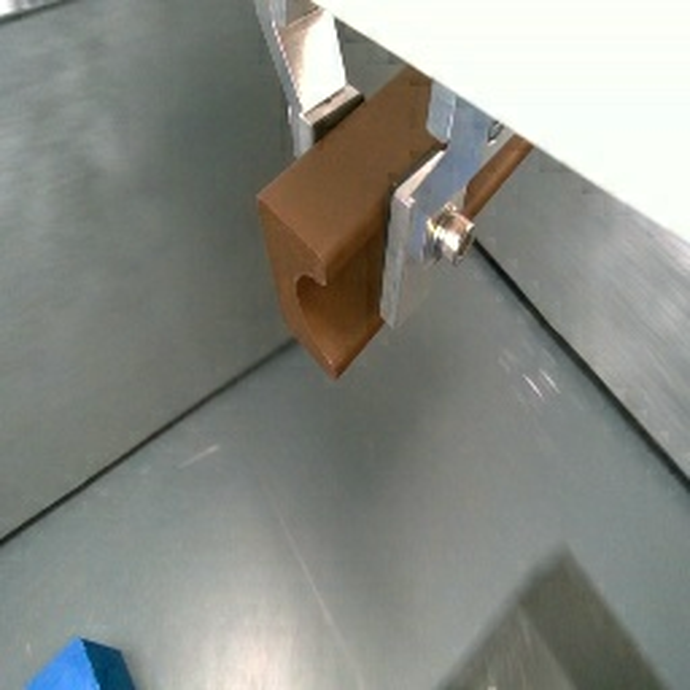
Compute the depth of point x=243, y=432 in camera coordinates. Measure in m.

0.314

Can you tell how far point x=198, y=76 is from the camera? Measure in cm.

28.6

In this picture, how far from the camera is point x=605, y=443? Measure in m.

0.318

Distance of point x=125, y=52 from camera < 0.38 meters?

Yes.

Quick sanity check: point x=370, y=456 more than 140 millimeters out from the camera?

Yes.

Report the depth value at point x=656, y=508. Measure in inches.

11.8

